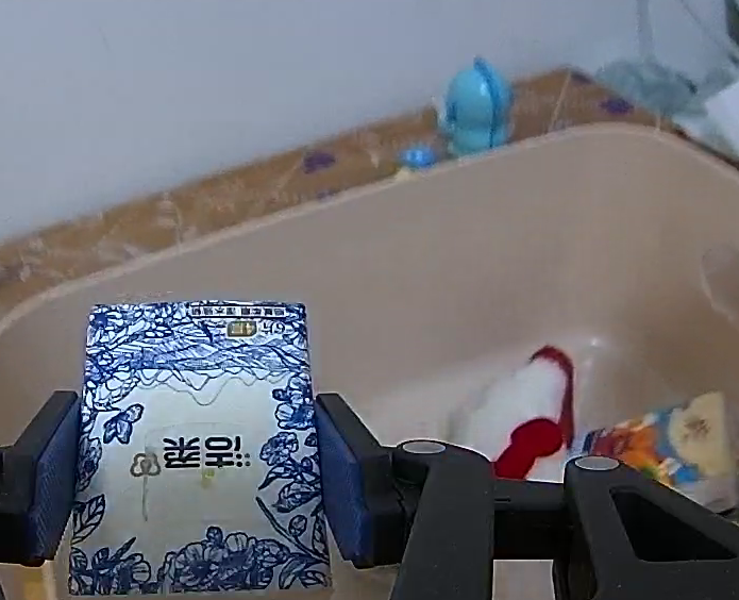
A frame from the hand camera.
Question: Need the closer of the surface at <621, 160> and the blue-and-white floral carton at pixel <199, 442> to the camera.
Answer: The blue-and-white floral carton at pixel <199, 442>

Question: The red-and-white toy at pixel <521, 415> is how far from the beige plastic bin at pixel <606, 207> in millimeters?
Answer: Around 105 millimetres

Question: how far away is the beige plastic bin at pixel <606, 207> from the camera in this shot
(in millimeters)
Answer: Around 351 millimetres

Question: Between the blue figurine at pixel <479, 106> and the red-and-white toy at pixel <521, 415>, which is at greater depth?
Answer: The blue figurine

Question: Which is farther out, the surface at <319, 556> or the surface at <238, 193>?
Answer: The surface at <238, 193>

Question: Let me know whether the surface at <607, 69> is farther from the camera than 1000 millimetres. Return a boolean.
Answer: False

Question: how far between the blue-and-white floral carton at pixel <199, 442> and the blue figurine at pixel <479, 106>
(in millimeters)
Answer: Around 414 millimetres

